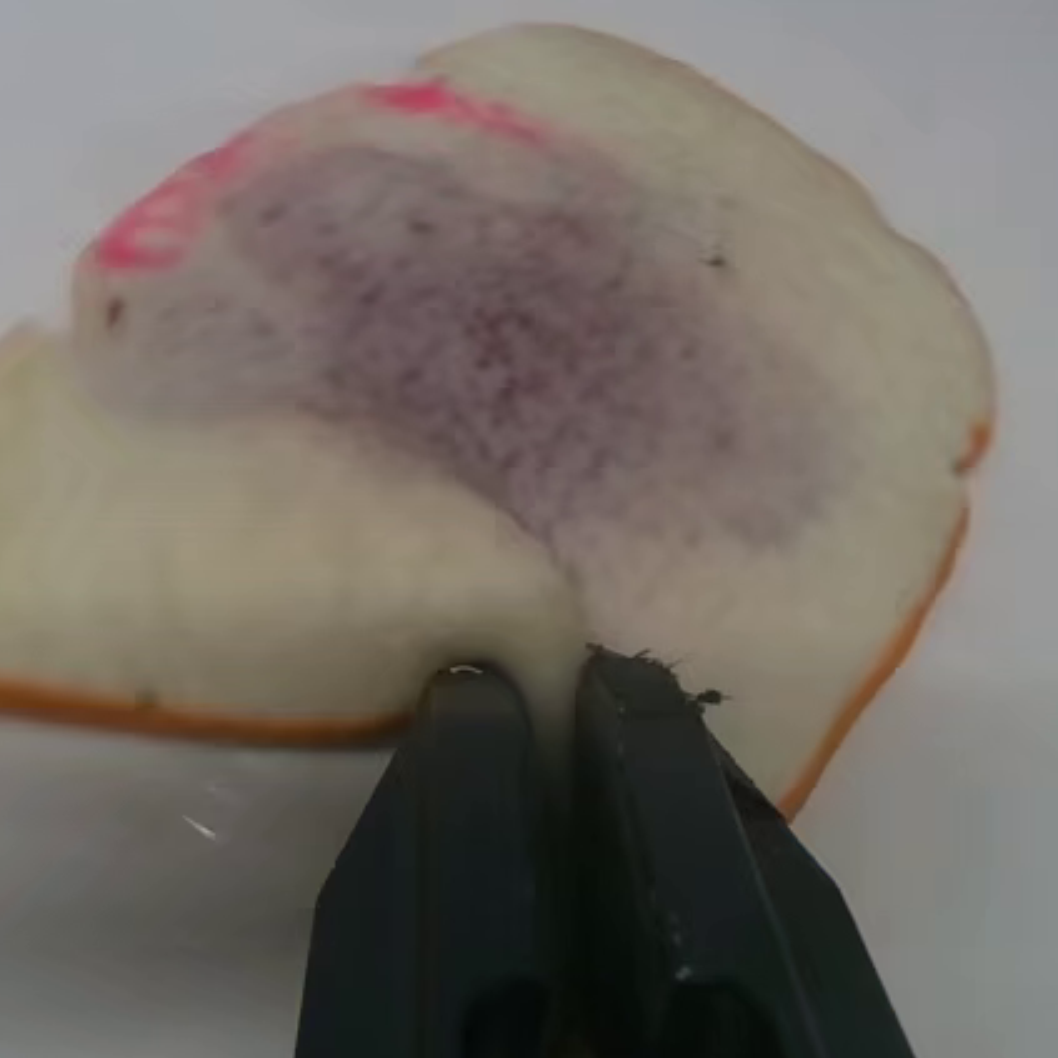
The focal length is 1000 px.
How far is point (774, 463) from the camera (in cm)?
11.1
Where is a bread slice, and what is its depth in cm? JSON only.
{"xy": [513, 356], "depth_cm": 10.9}
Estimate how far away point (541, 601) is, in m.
0.096
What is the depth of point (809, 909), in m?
0.065
